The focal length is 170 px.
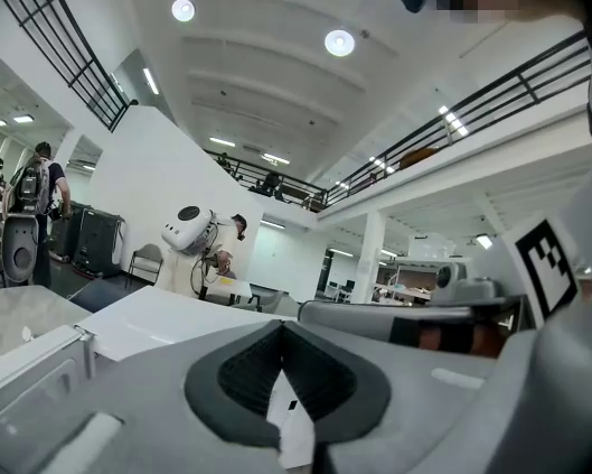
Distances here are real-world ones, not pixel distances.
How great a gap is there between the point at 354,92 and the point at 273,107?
2416 mm

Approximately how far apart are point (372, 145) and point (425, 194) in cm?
357.7

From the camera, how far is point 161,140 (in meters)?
2.51

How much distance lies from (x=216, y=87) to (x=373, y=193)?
5431mm

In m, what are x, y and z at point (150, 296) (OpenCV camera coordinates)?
(-0.317, 0.131, 0.285)

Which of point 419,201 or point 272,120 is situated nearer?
point 419,201

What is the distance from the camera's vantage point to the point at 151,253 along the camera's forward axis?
7.644 feet

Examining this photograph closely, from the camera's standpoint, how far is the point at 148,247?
231.9 centimetres

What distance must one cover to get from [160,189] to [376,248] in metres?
4.01

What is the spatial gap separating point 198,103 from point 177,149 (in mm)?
3530

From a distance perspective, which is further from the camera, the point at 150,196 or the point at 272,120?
the point at 272,120

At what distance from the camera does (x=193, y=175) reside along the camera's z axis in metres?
2.72

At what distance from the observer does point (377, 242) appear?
9.252 feet

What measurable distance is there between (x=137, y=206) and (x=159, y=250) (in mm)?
952

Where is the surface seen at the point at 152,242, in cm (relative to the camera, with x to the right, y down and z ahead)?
(-249.5, 9.2, 238.5)

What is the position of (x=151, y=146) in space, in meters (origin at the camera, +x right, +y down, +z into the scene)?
(-2.802, -1.811, 2.427)

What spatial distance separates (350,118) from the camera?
4.25 meters

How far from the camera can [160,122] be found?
2.50 metres

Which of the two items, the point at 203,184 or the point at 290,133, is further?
the point at 290,133

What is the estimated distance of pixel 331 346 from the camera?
0.07 metres

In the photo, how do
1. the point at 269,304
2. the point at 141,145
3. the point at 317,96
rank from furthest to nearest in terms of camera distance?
the point at 317,96, the point at 141,145, the point at 269,304

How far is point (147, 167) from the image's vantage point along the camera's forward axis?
2395mm

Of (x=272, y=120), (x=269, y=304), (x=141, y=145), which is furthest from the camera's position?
(x=272, y=120)
